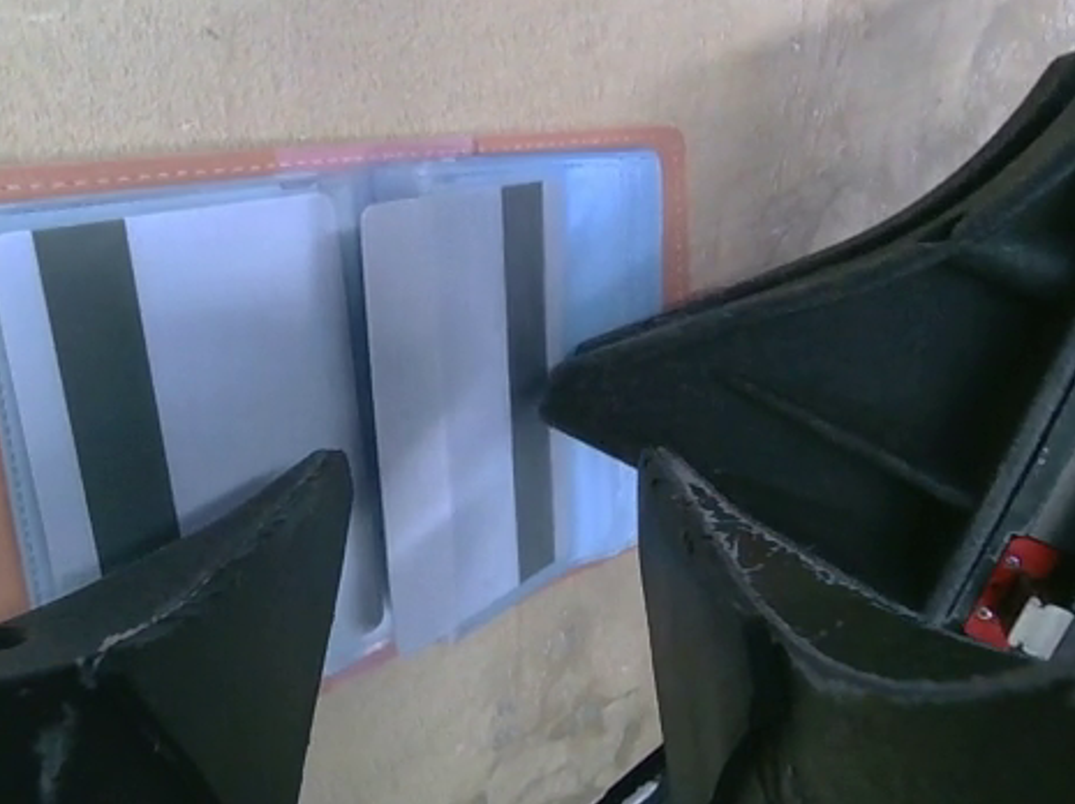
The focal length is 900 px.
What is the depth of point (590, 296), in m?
0.199
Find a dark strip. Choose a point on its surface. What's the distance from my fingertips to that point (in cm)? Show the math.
Where the fingertips would meet: pixel (491, 469), depth ≈ 14.8 cm
Dark strip: pixel (84, 262), depth ≈ 13.6 cm
Forward = object depth − fingertip depth = 13.6 − 14.8 = -1.2 cm
Right of the fingertips ≈ -6.1 cm
Down from the fingertips ≈ -3.3 cm
Straight-line distance = √(forward² + right² + down²) = √((-1.2)² + (-6.1)² + (-3.3)²) = 7.0 cm
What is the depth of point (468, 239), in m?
0.175
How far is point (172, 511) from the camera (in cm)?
14.8
